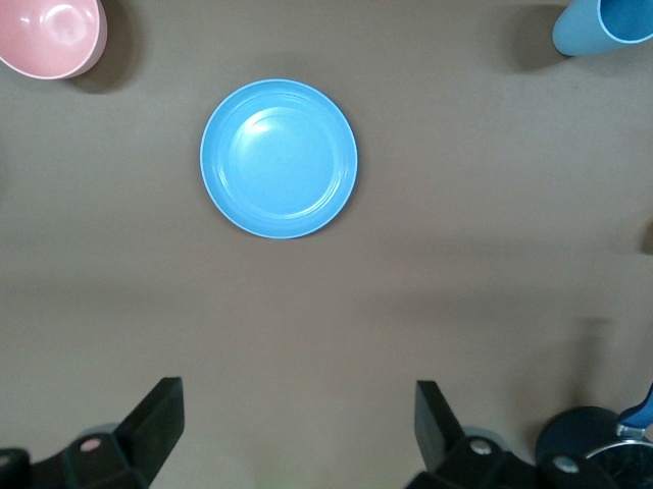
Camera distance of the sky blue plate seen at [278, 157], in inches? Approx. 20.3 in
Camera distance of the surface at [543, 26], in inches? Approx. 19.3 in
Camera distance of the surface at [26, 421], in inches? Approx. 23.9 in
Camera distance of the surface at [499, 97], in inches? Approx. 20.0 in
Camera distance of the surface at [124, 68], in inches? Approx. 19.5 in
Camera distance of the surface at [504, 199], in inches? Approx. 21.2 in
